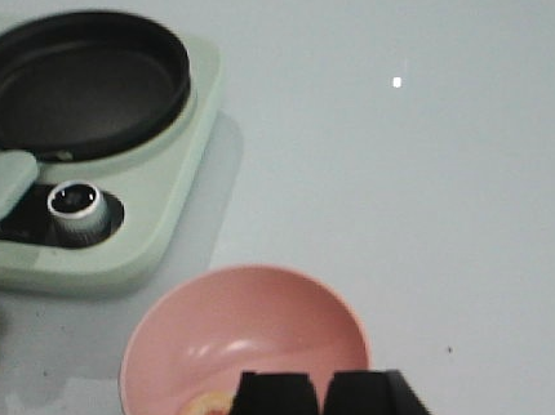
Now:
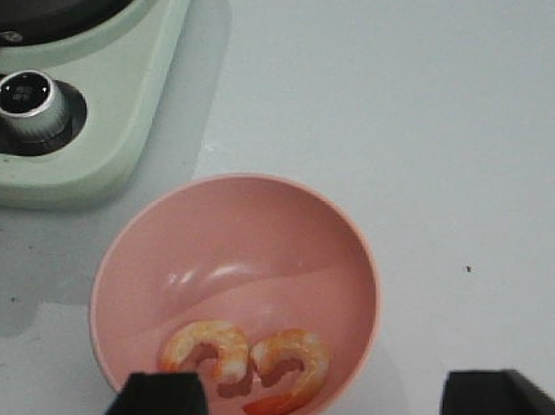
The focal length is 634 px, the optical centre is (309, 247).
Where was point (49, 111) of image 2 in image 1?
[94, 213]
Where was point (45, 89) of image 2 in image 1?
[92, 196]
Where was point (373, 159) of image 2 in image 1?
[363, 258]
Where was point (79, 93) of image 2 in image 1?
[118, 200]
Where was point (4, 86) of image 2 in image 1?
[59, 193]
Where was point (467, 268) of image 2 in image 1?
[449, 349]
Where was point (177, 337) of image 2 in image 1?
[191, 404]
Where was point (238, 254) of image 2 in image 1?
[245, 335]
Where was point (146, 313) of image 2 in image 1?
[164, 383]
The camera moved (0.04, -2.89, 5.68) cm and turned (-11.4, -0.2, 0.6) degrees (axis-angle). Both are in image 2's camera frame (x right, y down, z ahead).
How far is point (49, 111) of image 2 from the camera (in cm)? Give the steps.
In image 1: (94, 213)
Lens distortion: small
Without the rotation = (94, 213) rotated by (11.4, 0.2, -0.6) degrees = (89, 86)
Parallax in x = 89 - 49 = 40 px
Pixels from centre = 89 - 309 = -220 px
Depth = (focal length * move right - pixels from centre * move ahead) / parallax = (634 * 0.04 - (-220) * 5.68) / 40 = (25.36 - (-1249.6)) / 40 = 1274.96 / 40 = 31.9 cm
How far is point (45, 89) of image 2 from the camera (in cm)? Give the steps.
In image 1: (92, 196)
Lens distortion: small
Without the rotation = (92, 196) rotated by (11.4, 0.2, -0.6) degrees = (85, 68)
Parallax in x = 85 - 45 = 40 px
Pixels from centre = 85 - 309 = -224 px
Depth = (focal length * move right - pixels from centre * move ahead) / parallax = (634 * 0.04 - (-224) * 5.68) / 40 = (25.36 - (-1272.32)) / 40 = 1297.68 / 40 = 32.4 cm
